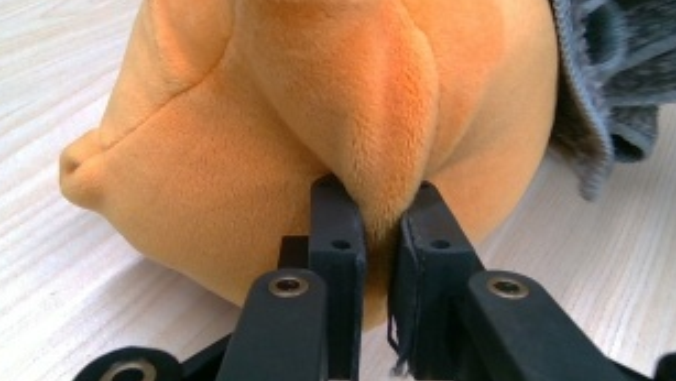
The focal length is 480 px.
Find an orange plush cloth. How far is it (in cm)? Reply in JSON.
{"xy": [342, 51], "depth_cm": 8.3}
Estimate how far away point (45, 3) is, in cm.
25.2
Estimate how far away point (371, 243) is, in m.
0.093
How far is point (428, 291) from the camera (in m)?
0.078
